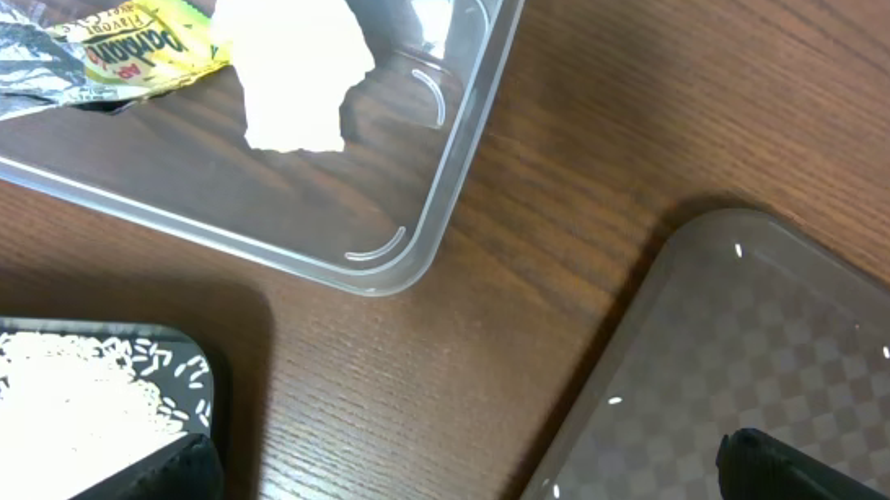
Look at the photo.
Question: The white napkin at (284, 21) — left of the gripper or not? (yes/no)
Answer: yes

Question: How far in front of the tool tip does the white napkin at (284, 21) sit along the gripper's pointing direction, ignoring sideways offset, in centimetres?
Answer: 17.4 centimetres

